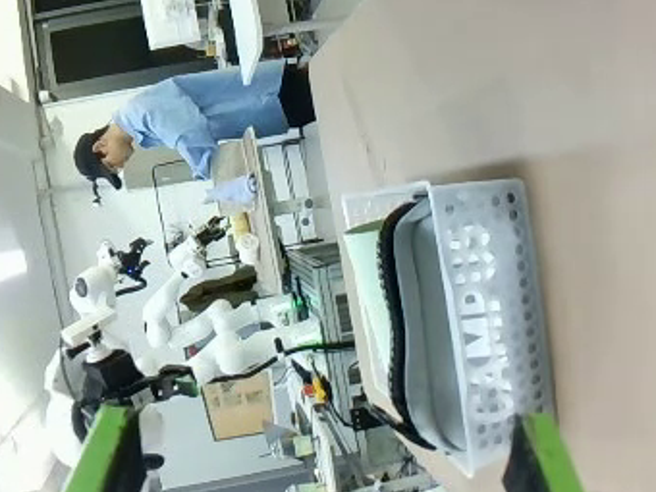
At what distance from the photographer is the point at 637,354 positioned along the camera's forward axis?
1.196 ft

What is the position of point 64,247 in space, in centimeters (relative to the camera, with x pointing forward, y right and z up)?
(494.1, -195.4, -2.7)

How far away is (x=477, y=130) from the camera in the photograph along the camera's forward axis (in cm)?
53.3

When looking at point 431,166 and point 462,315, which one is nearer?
point 462,315

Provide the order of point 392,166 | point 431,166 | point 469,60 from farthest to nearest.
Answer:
1. point 392,166
2. point 431,166
3. point 469,60

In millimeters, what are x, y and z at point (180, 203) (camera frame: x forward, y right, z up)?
(4915, -1055, 301)

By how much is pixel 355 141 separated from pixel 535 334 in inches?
20.06

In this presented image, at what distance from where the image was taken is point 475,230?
0.461m

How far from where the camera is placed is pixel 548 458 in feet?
0.403

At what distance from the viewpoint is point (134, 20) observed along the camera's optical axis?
15.982ft

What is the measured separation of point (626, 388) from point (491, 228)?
0.143 metres

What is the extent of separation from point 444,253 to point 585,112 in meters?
0.132

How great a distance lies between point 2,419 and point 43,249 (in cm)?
156.2

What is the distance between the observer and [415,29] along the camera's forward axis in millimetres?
621

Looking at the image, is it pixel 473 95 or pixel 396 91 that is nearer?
pixel 473 95

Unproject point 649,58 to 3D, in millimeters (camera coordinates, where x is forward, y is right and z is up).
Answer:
(307, 157, 89)

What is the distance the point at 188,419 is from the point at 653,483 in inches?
166.96

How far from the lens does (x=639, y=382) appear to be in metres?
0.366

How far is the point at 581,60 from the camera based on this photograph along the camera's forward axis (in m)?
0.368

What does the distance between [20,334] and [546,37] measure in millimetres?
4135

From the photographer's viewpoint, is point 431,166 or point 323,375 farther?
point 323,375

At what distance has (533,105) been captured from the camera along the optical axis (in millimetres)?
436

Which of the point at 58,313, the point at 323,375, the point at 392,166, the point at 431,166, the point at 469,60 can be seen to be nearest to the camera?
the point at 469,60
